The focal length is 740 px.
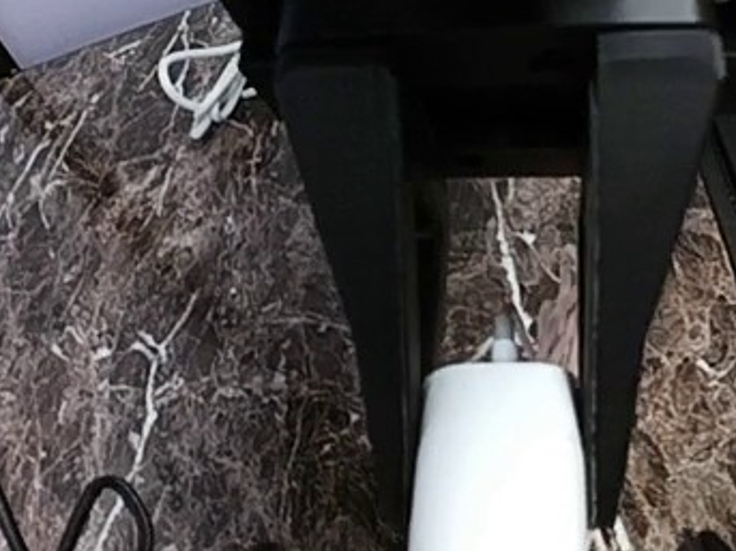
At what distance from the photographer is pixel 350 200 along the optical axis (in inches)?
4.42

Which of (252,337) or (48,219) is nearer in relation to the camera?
(252,337)

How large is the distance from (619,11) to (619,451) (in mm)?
68

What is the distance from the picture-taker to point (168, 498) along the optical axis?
381mm

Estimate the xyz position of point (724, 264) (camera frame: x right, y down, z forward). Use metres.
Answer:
(0.178, -0.002, 0.341)

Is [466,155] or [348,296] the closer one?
[348,296]

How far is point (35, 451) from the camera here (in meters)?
0.433

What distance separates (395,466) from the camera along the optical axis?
118 millimetres

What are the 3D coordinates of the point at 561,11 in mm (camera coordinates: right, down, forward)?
(28, -39, 101)

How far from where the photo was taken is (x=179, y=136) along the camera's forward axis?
0.568 m

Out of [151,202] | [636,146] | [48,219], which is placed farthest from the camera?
[48,219]

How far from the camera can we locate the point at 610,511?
112 millimetres

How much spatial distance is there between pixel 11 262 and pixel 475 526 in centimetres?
54.9

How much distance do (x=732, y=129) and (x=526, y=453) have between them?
353 mm

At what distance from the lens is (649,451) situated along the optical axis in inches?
12.04

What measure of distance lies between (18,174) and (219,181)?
0.248m

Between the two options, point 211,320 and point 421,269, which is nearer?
point 421,269

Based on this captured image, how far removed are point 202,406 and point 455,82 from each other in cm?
32.6

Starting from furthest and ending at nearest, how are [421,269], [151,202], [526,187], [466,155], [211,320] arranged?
1. [151,202]
2. [211,320]
3. [526,187]
4. [466,155]
5. [421,269]

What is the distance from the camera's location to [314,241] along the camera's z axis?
0.449m

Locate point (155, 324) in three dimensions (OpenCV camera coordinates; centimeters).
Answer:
(-13.6, 3.3, 45.8)

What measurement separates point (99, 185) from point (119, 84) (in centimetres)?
14.1

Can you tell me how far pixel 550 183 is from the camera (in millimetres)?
411
